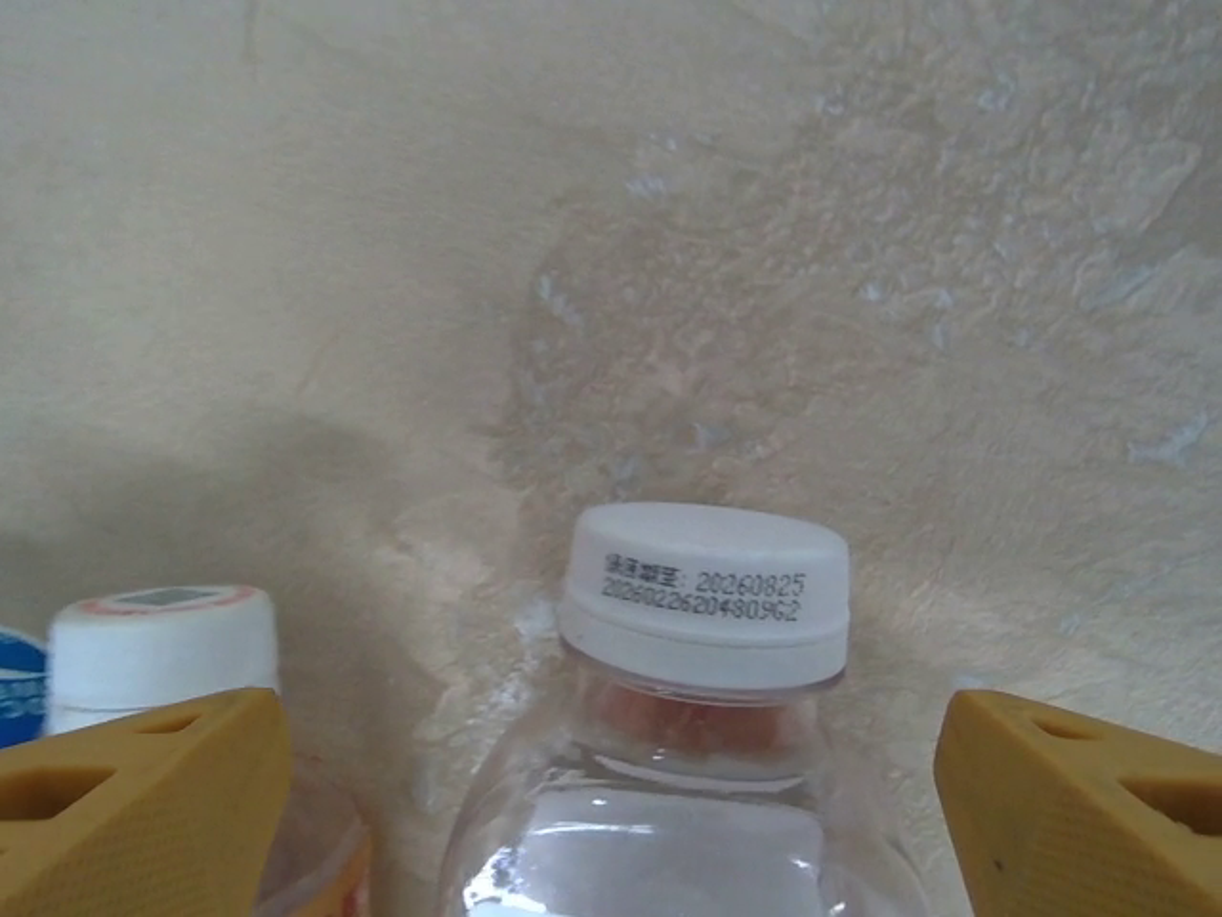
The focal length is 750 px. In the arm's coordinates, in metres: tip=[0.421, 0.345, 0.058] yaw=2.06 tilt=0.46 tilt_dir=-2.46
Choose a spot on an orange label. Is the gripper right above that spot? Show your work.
Orange label: pixel (350, 887)
Spot straight below the gripper: (634, 639)
Gap right in the image ≈ -0.042 m
Gap up in the image ≈ -0.034 m
Image right, in the arm's axes = (cos(yaw), sin(yaw)) = (cos(2.06), sin(2.06)) = (-0.470, 0.883)
Image up, in the arm's axes = (-sin(yaw), cos(yaw)) = (-0.883, -0.470)
Move = gap right × image right + gap up × image up = -0.042 × (-0.470, 0.883) + (-0.034) × (-0.883, -0.470) = (0.050, -0.021) m
Target = tip + move = (0.421, 0.345) + (0.050, -0.021) = (0.471, 0.324) m
Length of the move = √(0.050² + (-0.021)²) = 0.054 m
Lined up (within 0.02 m)? 0.054 ≥ 0.02, so no
